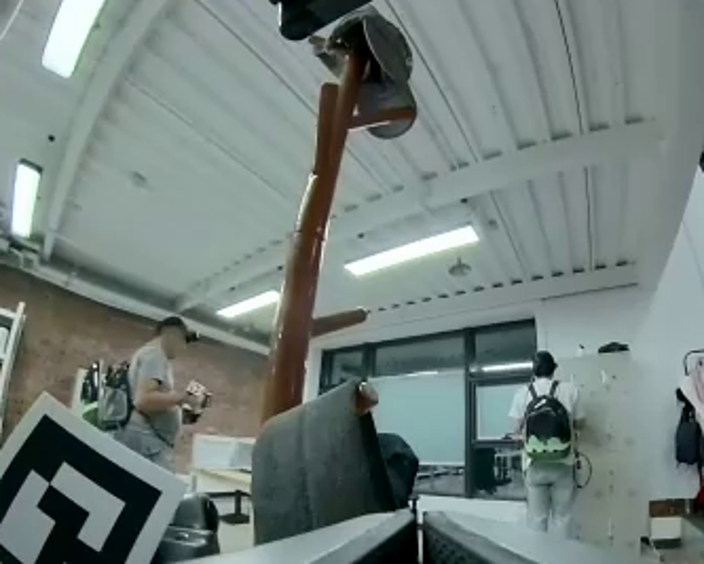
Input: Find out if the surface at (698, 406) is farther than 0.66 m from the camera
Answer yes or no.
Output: Yes
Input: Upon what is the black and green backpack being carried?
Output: The back of the person on the right
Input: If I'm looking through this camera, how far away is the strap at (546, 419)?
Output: 1.67 m, roughly.
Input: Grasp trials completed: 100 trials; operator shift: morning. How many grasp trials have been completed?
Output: A total of 100 trials have been completed.
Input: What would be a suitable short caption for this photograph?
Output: Two people in a bright indoor workspace
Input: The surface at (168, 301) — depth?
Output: Around 4.47 m.
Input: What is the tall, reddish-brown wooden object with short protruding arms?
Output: It is a wooden coat stand.
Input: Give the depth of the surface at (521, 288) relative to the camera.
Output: Around 3.41 m.
